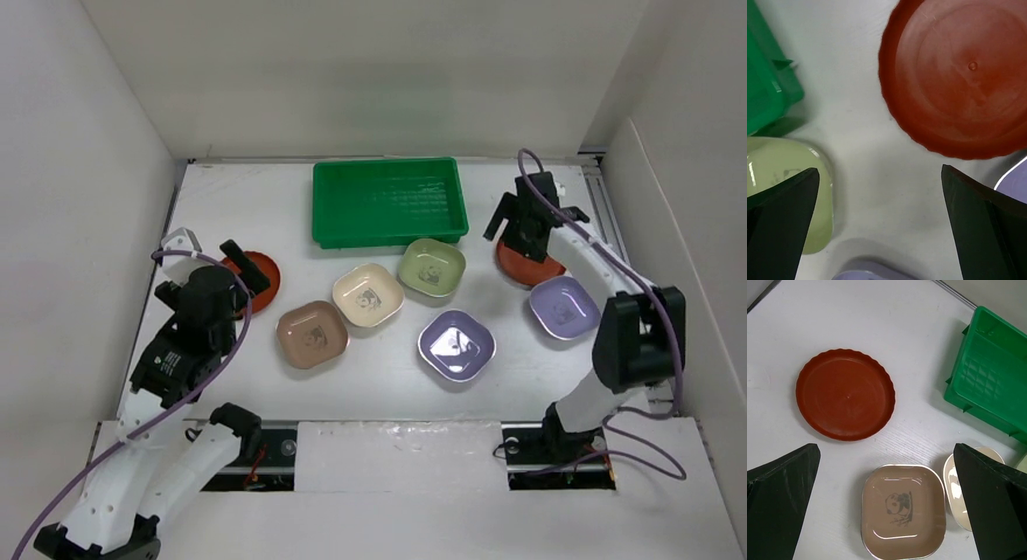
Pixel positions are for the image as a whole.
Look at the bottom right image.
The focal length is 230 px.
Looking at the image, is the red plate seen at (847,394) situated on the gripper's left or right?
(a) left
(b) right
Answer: a
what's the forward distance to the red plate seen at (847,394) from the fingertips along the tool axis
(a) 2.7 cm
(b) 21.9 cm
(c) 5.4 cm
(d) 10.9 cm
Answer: b
